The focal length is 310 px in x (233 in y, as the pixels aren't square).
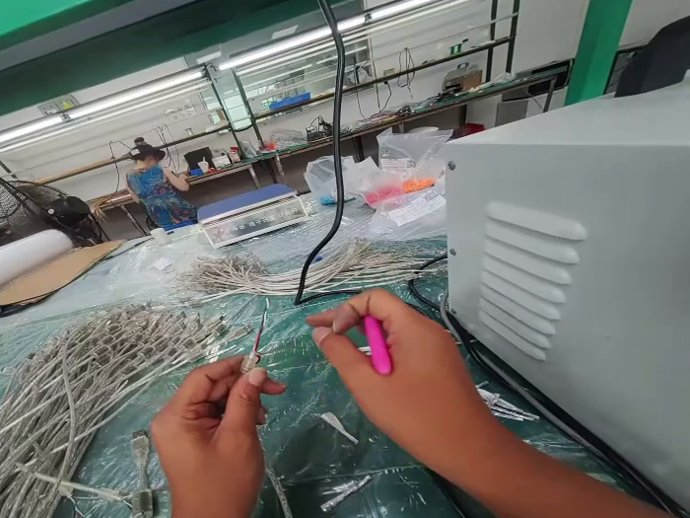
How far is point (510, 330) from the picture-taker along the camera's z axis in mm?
286

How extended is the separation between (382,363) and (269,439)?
0.193m

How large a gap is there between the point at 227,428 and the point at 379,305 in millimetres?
132

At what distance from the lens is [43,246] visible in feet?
3.122

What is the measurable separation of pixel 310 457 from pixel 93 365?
34.1 centimetres

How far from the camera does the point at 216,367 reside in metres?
0.180

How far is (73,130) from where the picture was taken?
104.61 inches

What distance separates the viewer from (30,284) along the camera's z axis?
787 millimetres

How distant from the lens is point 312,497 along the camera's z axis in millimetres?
203

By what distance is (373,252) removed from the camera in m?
0.599

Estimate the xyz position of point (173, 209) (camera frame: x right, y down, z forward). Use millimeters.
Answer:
(-1394, -540, 2418)

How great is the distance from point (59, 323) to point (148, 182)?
6.894ft

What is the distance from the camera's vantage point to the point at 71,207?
1200 mm

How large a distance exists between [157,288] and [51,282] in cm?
48.9

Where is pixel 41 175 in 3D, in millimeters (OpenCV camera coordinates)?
(-3063, -1166, 2769)

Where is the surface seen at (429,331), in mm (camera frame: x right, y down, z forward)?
(43, 52, 175)

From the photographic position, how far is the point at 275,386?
202mm
